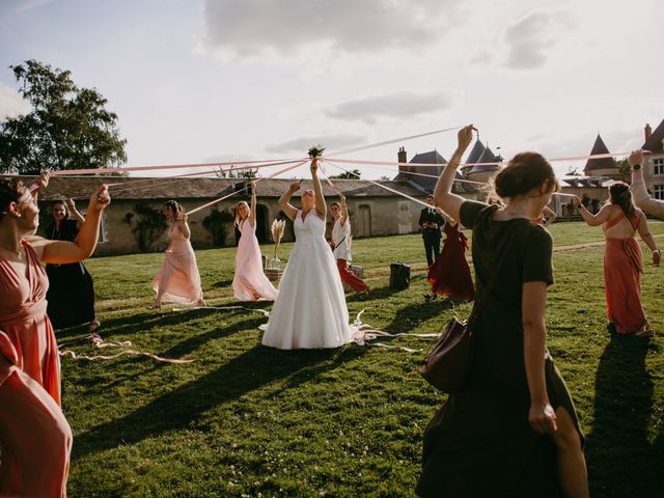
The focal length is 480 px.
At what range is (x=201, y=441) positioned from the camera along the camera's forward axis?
14.2 feet

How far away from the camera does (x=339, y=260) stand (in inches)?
487

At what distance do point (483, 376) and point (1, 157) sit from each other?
135ft

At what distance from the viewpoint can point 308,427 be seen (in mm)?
4484

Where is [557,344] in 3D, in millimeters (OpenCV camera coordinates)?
(3095, 1316, 6629)

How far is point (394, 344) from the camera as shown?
7.02 meters

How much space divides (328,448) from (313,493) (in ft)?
2.08

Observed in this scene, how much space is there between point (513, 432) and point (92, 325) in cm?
787

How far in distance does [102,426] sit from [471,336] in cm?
391

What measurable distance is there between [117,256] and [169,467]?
25770 millimetres

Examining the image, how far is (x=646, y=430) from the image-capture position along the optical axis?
4191mm

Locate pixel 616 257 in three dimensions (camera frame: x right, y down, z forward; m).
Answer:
(4.15, 0.13, 7.04)

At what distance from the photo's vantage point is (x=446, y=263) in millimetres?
10422

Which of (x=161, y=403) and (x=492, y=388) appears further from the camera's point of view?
(x=161, y=403)

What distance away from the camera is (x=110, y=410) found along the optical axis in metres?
5.11

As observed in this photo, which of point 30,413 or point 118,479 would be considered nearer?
point 30,413

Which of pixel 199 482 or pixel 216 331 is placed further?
pixel 216 331

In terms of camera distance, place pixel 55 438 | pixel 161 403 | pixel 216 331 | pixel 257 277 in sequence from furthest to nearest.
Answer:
1. pixel 257 277
2. pixel 216 331
3. pixel 161 403
4. pixel 55 438

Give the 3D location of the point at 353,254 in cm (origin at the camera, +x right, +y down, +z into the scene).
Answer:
(96, 26, 2178)

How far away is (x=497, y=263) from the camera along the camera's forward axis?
2.44 meters

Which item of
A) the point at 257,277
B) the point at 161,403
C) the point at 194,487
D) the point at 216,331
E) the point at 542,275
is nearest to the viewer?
the point at 542,275

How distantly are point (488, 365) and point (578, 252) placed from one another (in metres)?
18.3

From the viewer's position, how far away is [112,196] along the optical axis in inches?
1155
